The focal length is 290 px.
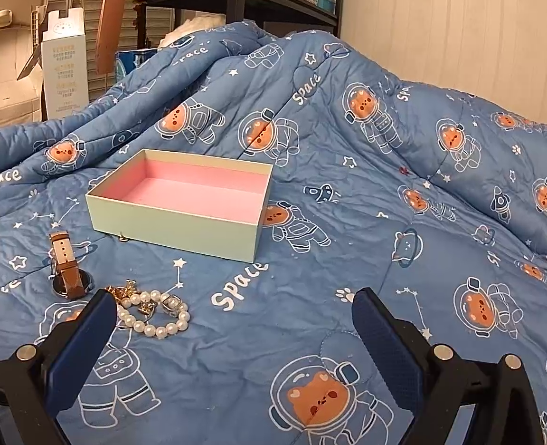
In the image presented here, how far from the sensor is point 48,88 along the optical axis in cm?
48.3

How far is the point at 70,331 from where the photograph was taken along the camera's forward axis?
68mm

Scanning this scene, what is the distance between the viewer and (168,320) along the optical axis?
0.23m

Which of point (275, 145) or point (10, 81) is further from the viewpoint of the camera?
point (10, 81)

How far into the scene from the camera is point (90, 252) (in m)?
0.27

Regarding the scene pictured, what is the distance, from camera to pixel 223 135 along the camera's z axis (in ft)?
1.52

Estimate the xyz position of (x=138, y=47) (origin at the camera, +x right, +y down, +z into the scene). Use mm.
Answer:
(-495, -669, 882)

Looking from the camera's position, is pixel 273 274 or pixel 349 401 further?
pixel 273 274

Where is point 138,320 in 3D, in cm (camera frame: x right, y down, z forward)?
(-11.2, 8.5, 22.0)

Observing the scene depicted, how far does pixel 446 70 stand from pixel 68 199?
4.629ft

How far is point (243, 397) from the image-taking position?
0.593 feet

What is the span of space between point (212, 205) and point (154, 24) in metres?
1.76

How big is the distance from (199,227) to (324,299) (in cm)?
14.2

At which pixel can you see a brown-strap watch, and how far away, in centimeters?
[66,270], 19.7 centimeters

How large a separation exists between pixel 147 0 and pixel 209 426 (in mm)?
1193

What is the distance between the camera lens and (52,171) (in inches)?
13.95

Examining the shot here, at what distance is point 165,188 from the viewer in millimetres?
406

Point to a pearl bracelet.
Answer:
(156,313)

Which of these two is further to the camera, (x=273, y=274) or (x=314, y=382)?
(x=273, y=274)
